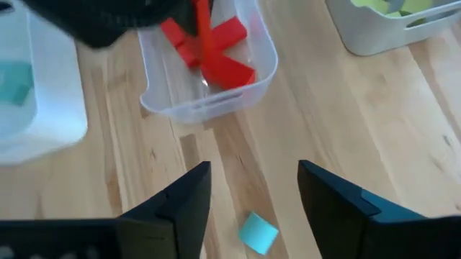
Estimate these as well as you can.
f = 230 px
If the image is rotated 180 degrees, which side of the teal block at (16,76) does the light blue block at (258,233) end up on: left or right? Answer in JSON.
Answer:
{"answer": "left"}
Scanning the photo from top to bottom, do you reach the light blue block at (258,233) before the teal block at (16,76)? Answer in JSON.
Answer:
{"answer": "no"}
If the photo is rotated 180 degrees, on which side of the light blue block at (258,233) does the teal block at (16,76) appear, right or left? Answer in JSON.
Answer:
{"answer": "right"}
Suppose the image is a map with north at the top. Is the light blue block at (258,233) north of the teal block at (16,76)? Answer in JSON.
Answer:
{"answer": "no"}
